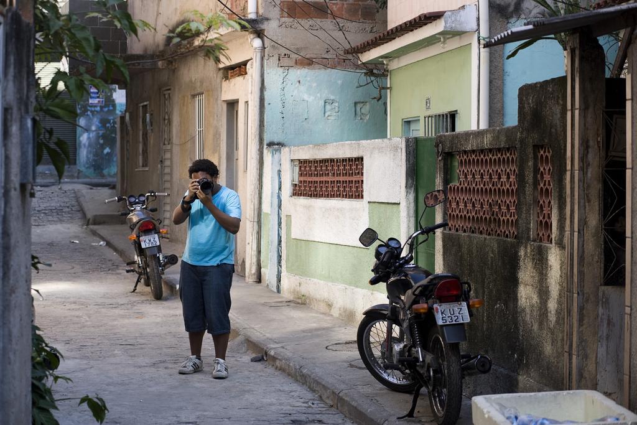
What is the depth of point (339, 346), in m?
9.039
